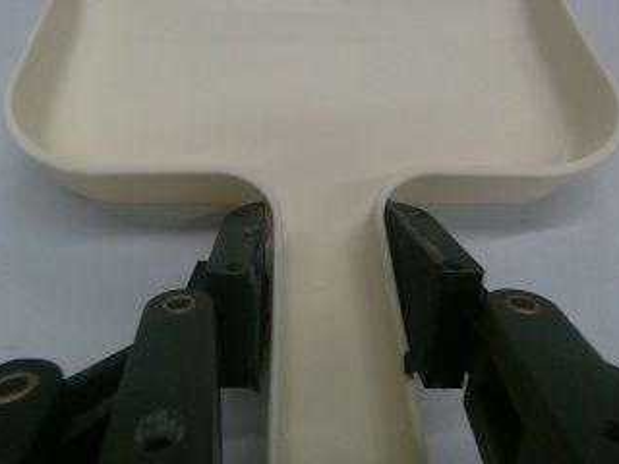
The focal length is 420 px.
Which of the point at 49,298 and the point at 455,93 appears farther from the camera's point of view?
the point at 455,93

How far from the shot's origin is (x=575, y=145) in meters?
0.119

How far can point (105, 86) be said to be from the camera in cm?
13.7

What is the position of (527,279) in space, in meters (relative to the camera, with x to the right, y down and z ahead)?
(0.057, 0.013, 0.114)

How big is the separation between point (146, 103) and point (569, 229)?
135 mm

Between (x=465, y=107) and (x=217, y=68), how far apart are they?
84 mm

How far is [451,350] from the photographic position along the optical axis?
7.6 centimetres

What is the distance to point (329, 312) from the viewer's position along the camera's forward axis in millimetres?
95

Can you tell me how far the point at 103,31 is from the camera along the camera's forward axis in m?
0.150

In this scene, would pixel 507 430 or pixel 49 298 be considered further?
pixel 49 298

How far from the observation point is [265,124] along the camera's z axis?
13.0 cm

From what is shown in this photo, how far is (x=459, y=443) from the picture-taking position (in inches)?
3.23

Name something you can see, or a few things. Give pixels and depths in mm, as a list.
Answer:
- pan [316, 95]: 138 mm

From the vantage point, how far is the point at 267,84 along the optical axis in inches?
5.58

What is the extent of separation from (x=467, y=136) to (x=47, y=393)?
0.119 m

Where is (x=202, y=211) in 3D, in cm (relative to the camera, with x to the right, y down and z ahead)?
(-2.7, -0.5, 10.4)

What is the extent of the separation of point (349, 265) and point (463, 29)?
0.112 metres
